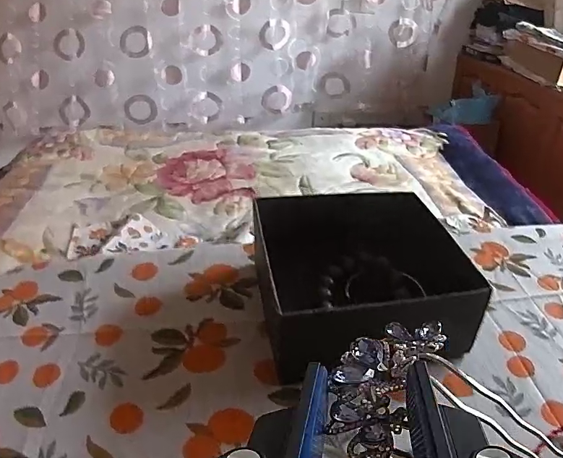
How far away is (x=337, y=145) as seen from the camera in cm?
131.6

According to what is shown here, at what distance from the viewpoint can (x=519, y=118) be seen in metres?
1.697

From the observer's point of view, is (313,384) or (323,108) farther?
(323,108)

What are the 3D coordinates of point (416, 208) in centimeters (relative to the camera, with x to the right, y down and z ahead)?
(10.2, -1.7, 32.8)

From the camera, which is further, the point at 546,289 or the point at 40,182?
the point at 40,182

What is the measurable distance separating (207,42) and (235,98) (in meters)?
0.311

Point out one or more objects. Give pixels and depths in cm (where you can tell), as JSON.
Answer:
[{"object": "dark bead bracelet", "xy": [368, 278]}, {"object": "purple crystal hairpin", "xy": [380, 388], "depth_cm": 11.8}, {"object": "orange-print cloth", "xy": [79, 351], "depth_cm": 27.0}]

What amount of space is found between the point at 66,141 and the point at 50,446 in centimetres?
123.0

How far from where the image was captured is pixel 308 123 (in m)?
2.190

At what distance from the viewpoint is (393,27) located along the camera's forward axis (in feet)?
6.478

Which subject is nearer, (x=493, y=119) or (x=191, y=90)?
(x=493, y=119)

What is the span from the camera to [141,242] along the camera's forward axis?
84.3 cm

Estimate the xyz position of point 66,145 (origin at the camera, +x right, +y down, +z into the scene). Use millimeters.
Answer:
(-665, -257, 1230)

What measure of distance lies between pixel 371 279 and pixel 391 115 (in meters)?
2.034

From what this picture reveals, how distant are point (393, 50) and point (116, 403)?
213.9 cm

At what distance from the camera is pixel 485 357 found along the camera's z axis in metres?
0.261

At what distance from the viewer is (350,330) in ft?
0.756

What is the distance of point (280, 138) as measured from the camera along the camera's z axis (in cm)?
135.3
